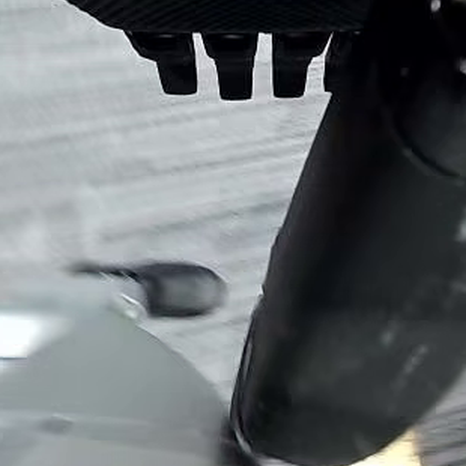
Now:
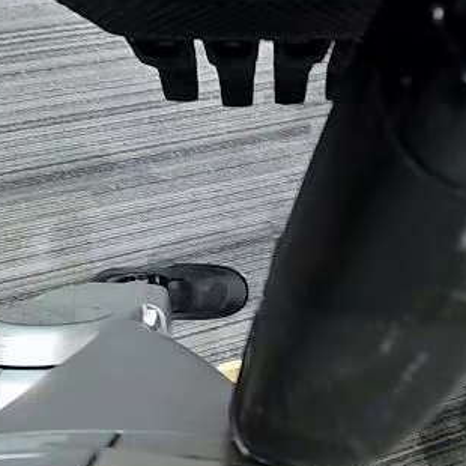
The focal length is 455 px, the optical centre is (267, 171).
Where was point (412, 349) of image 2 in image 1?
on the gripper
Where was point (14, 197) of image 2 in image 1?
[150, 240]
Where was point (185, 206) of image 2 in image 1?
hidden
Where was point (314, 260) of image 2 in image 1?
on the gripper
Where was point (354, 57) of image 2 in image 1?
on the gripper
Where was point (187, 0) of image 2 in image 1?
on the gripper
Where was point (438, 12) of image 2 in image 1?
on the gripper
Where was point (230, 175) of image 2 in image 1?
hidden
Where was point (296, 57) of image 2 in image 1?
on the gripper
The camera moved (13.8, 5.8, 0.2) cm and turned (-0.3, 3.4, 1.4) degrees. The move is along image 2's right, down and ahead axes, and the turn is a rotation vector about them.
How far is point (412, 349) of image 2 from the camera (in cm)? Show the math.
Same point in image 1: it moves with the camera, so can't triangulate
Estimated depth ≈ 6.5 cm
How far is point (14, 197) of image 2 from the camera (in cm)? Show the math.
Same point in image 1: (150, 240)
Lens distortion: small
Without the rotation = (150, 240) rotated by (0.3, -3.4, -1.4) degrees = (123, 242)
Disparity in x = 123 − 14 = 109 px
Pixels from centre = 123 − 267 = -144 px
Depth = (focal length × move right − pixels from centre × move ahead) / disparity = (455 × 13.8 − (-144) × 0.2) / 109 = (6279 − (-28.8)) / 109 = 6307.8 / 109 = 57.9 cm
